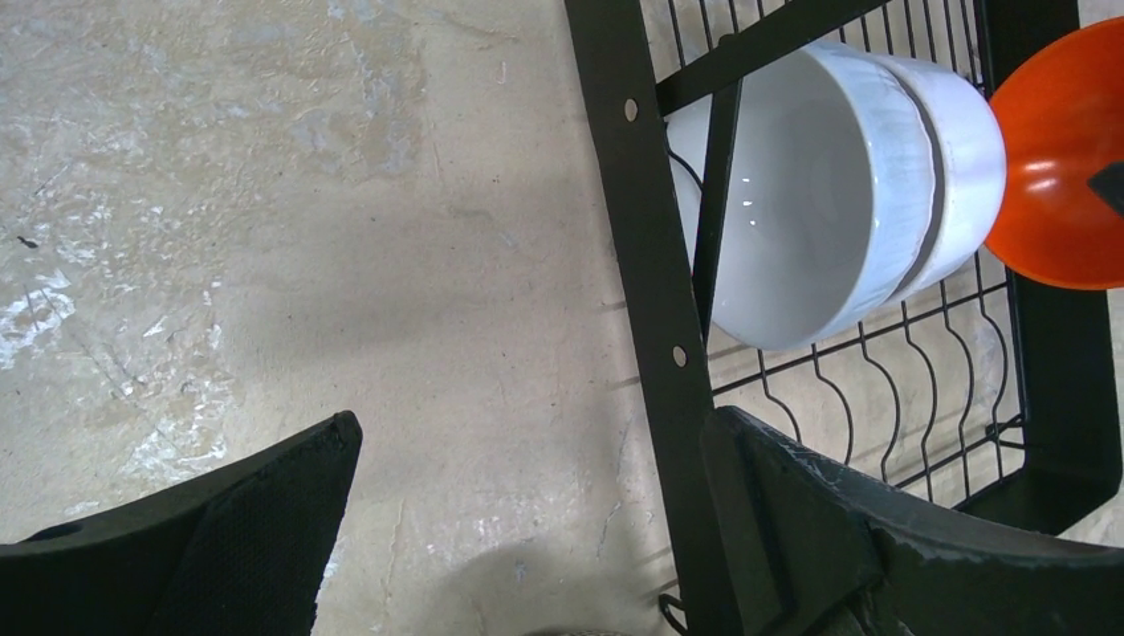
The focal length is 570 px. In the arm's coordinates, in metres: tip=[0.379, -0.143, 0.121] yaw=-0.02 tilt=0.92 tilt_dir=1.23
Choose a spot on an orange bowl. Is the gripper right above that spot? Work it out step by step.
Orange bowl: pixel (1055, 237)
Spot straight below the gripper: (456, 386)
Offset right in the image ≈ 0.266 m
Offset up in the image ≈ 0.068 m
Image right, in the arm's axes = (cos(yaw), sin(yaw)) = (cos(-0.02), sin(-0.02)) = (1.000, -0.020)
Image up, in the arm's axes = (-sin(yaw), cos(yaw)) = (0.020, 1.000)
Move = offset right × image right + offset up × image up = 0.266 × (1.000, -0.020) + 0.068 × (0.020, 1.000) = (0.267, 0.063) m
New position = tip + move = (0.379, -0.143) + (0.267, 0.063) = (0.646, -0.080) m
Distance to move = √(0.267² + 0.063²) = 0.274 m
Lined up (within 0.02 m)? 0.274 ≥ 0.02, so no
